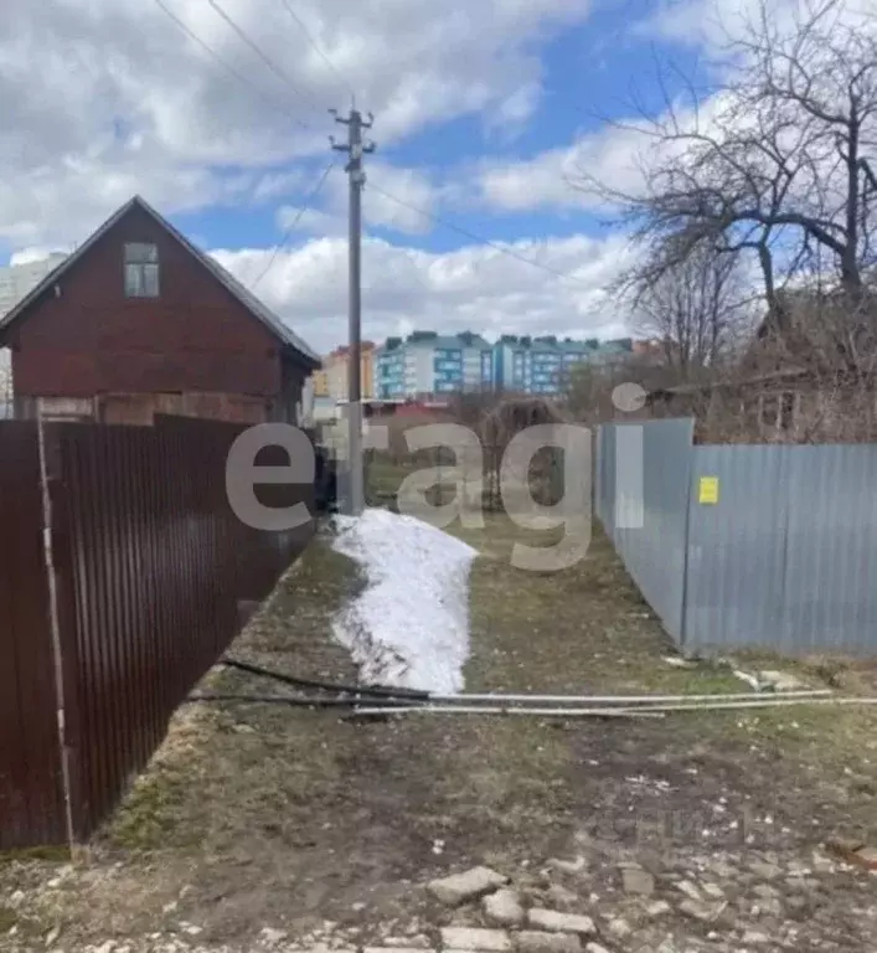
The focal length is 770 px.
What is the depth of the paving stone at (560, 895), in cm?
275.6
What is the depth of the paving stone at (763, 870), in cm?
300.2
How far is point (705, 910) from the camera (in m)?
2.713
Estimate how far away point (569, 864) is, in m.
2.984
